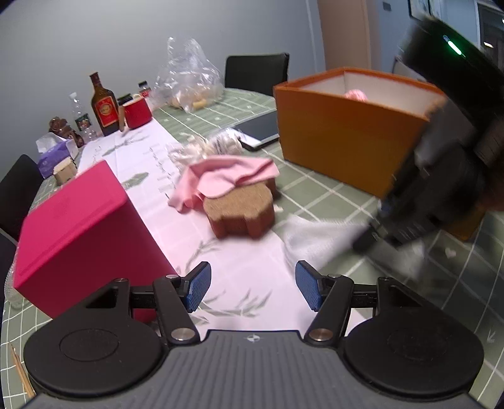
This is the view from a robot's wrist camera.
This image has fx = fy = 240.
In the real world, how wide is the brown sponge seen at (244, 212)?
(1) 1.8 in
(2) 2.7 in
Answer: 2
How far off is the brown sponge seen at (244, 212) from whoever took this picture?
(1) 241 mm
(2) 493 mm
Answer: 1
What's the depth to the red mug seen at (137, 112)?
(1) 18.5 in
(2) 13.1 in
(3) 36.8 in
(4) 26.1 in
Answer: 4
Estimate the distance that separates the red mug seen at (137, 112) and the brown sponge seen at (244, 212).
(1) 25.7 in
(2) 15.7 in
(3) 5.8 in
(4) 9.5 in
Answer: 1
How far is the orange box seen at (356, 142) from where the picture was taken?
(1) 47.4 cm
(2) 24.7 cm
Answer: 2
